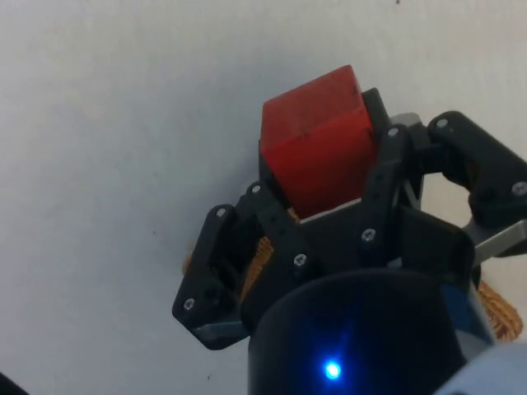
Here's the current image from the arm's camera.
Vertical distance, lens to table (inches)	14.2
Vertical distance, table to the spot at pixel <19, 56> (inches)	0.0
